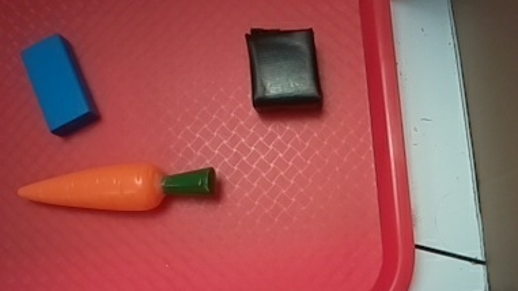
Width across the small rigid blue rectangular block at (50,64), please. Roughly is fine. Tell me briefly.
Looks like 35 mm.

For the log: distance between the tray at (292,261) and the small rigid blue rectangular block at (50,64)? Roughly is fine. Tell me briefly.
roughly 219 mm

